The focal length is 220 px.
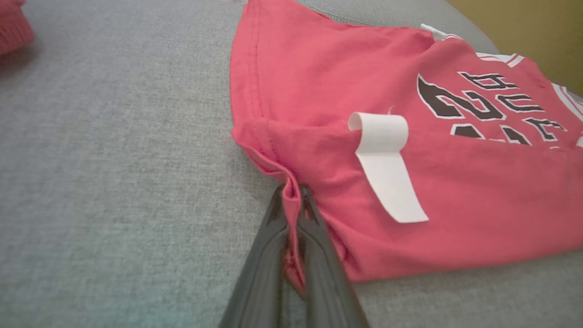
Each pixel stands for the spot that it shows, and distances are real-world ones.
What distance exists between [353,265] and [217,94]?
110 millimetres

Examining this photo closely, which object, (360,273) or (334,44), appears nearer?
(360,273)

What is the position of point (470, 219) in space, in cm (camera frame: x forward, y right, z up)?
(10.5, 8.7, -2.2)

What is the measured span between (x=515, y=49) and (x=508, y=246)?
740 millimetres

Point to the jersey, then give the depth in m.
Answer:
(319, 90), 0.142 m

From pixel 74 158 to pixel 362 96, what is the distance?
0.499 feet

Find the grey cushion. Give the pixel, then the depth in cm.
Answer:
[114,160], 9.1 cm

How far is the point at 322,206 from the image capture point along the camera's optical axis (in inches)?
3.92

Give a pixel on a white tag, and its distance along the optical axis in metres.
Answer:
[385,168], 0.105 metres

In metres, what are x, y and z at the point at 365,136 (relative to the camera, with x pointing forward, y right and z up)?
(0.100, 0.033, 0.017)

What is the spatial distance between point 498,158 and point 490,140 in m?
0.01

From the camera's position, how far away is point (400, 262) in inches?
3.46

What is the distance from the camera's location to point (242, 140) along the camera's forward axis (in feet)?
0.33

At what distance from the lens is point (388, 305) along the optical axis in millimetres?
83

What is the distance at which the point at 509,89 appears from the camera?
20.6cm

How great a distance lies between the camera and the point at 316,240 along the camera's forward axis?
0.07 metres

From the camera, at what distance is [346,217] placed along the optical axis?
0.316ft

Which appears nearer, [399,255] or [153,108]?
[399,255]

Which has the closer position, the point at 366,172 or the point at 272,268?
the point at 272,268

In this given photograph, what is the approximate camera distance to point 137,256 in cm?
7.5
